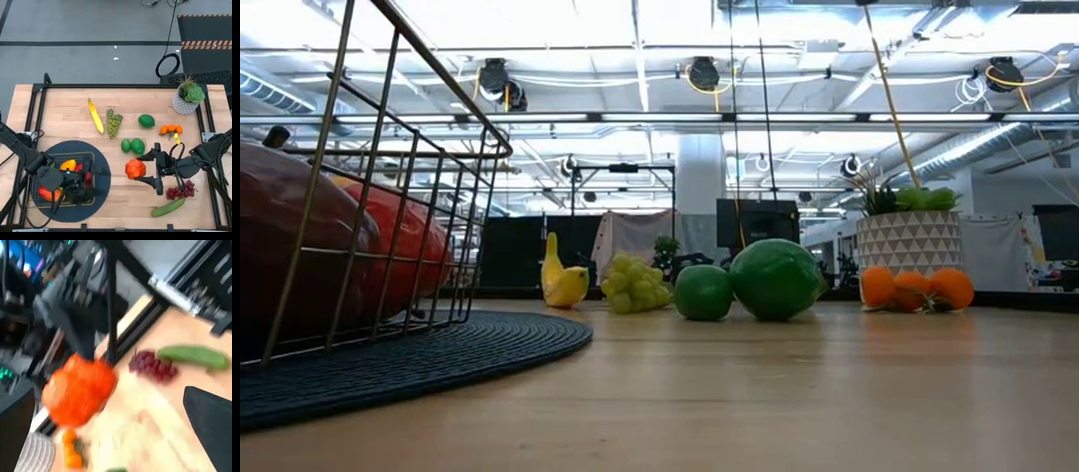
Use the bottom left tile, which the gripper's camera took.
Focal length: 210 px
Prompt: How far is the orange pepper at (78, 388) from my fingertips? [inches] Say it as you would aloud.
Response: Three inches

